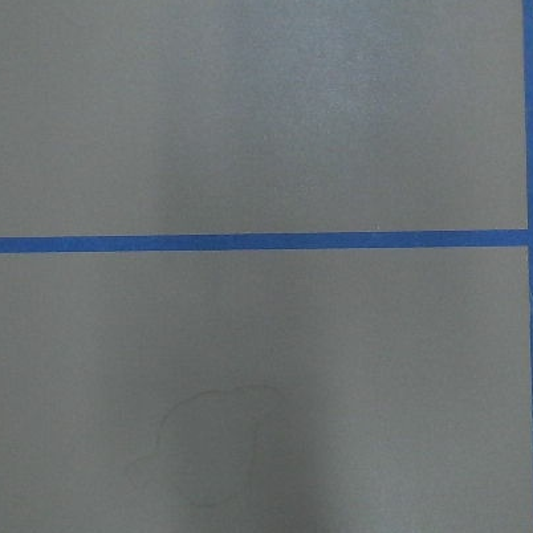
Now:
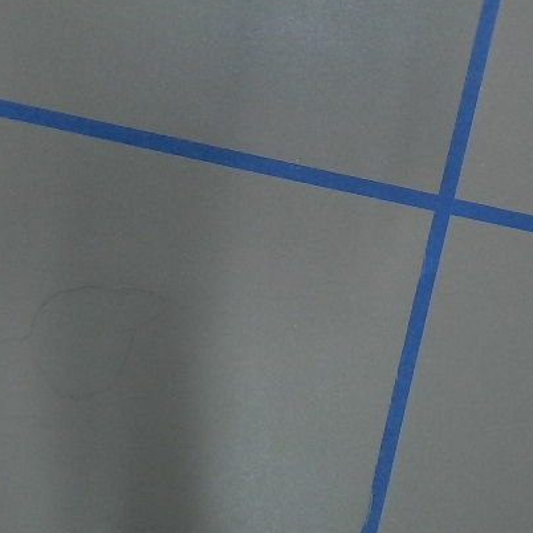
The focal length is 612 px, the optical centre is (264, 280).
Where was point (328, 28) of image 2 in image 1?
[378, 100]
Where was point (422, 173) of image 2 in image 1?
[506, 211]
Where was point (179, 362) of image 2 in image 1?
[306, 450]
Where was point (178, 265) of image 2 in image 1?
[285, 354]
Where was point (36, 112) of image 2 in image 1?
[126, 240]
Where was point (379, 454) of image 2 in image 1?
out of view
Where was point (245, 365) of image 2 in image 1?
[373, 440]
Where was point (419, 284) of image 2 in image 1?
[531, 322]
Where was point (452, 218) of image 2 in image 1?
out of view
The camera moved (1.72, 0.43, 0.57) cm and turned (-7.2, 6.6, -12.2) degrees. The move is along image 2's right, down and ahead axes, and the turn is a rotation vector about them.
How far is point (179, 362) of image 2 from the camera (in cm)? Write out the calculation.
In image 1: (306, 450)
Lens distortion: small
Without the rotation = (306, 450) rotated by (7.2, -6.6, 12.2) degrees = (208, 368)
Parallax in x = 208 - 179 = 29 px
Pixels from centre = 208 - 264 = -56 px
Depth = (focal length · move right - pixels from centre · move ahead) / parallax = (612 · 1.72 - (-56) · 0.57) / 29 = (1052.64 - (-31.92)) / 29 = 1084.56 / 29 = 37.4 cm
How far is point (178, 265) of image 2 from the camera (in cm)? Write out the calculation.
In image 1: (285, 354)
Lens distortion: small
Without the rotation = (285, 354) rotated by (7.2, -6.6, 12.2) degrees = (207, 273)
Parallax in x = 207 - 178 = 29 px
Pixels from centre = 207 - 264 = -57 px
Depth = (focal length · move right - pixels from centre · move ahead) / parallax = (612 · 1.72 - (-57) · 0.57) / 29 = (1052.64 - (-32.49)) / 29 = 1085.13 / 29 = 37.4 cm
